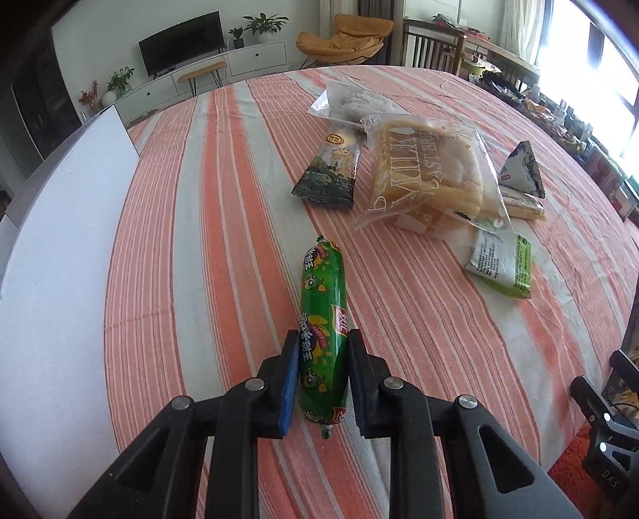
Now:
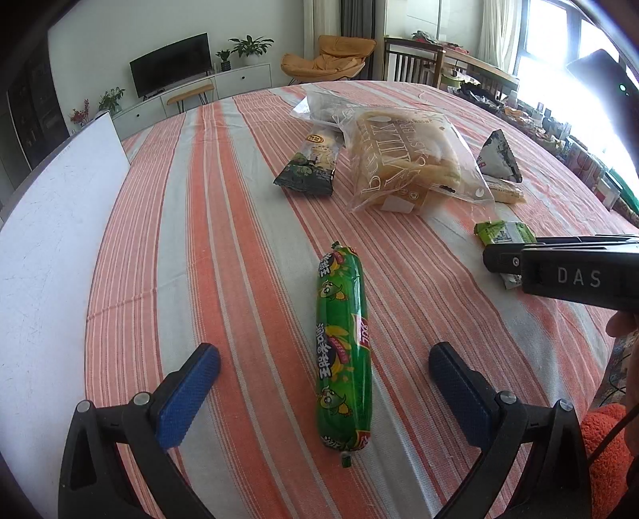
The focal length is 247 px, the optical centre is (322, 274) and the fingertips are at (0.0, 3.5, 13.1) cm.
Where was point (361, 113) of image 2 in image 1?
[386, 121]
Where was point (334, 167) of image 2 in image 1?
[355, 174]
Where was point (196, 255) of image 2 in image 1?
[212, 272]
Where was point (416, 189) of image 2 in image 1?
[430, 211]
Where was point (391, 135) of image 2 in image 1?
[409, 151]
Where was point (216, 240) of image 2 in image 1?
[233, 256]
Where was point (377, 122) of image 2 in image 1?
[398, 135]
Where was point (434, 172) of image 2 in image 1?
[451, 196]
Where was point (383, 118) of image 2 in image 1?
[406, 130]
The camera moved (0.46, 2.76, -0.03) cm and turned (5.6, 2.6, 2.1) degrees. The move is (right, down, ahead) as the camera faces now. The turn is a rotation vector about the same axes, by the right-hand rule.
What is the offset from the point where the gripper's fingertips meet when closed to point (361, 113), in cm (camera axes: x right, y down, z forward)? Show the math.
Same point in image 1: (386, 121)
Lens distortion: too large to triangulate
Estimated depth ≈ 15.6 cm
Right of the camera ≈ 2.9 cm
Down from the camera ≈ -12.2 cm
Offset = (right, down, depth) - fingertips = (2.9, -12.2, 15.6) - (0.0, 3.5, 13.1) = (2.9, -15.7, 2.5) cm
Is that point where the fingertips would close? no
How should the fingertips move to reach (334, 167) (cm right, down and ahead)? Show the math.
Same point in image 1: (355, 174)
Lens distortion: small
Without the rotation = (355, 174) rotated by (-5.6, -2.6, -2.1) degrees = (340, 201)
Shift in y = 201 - 167 = 34 px
Pixels from centre = 201 - 274 = -73 px
Depth = (focal length * move down - pixels from centre * move ahead) / shift = (247 * 2.76 - (-73) * (-0.03)) / 34 = (681.72 - 2.19) / 34 = 679.53 / 34 = 20.0 cm
Right of the camera ≈ 1.0 cm
Down from the camera ≈ -9.3 cm
Offset = (right, down, depth) - fingertips = (1.0, -9.3, 20.0) - (0.0, 3.5, 13.1) = (1.0, -12.8, 6.9) cm
Is that point where the fingertips would close? no
